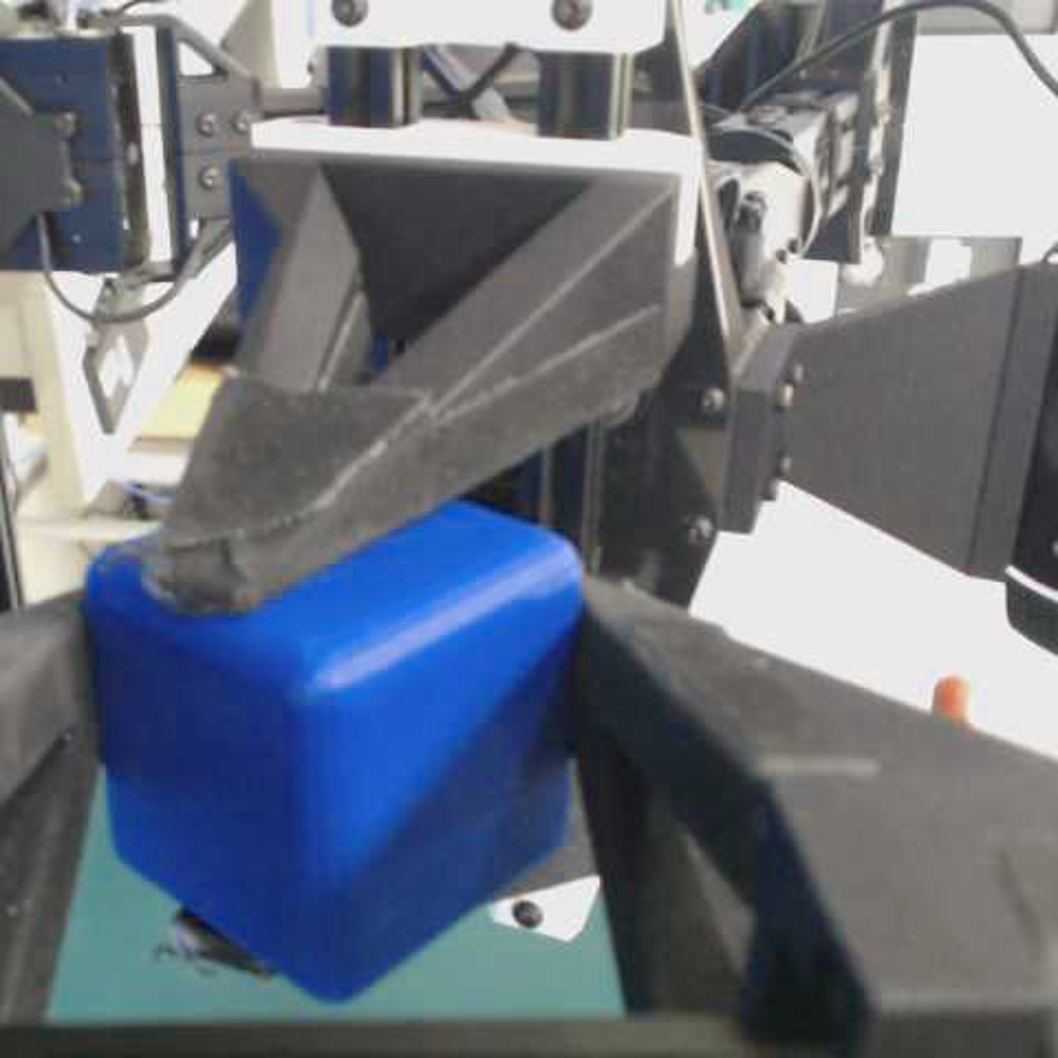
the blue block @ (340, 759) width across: 1.8in
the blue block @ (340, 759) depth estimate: 4.6in
